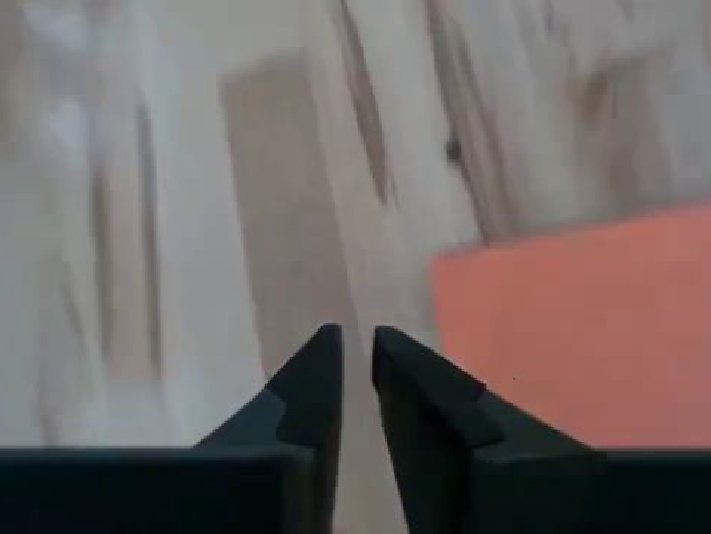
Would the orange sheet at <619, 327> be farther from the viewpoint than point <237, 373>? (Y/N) N
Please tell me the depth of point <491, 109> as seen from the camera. approximately 180 millimeters
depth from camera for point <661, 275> approximately 156 millimeters
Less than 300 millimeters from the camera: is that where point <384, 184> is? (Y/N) Y
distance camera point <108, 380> approximately 228 millimeters
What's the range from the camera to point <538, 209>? approximately 171 millimeters
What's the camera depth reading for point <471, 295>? approximately 175 millimeters
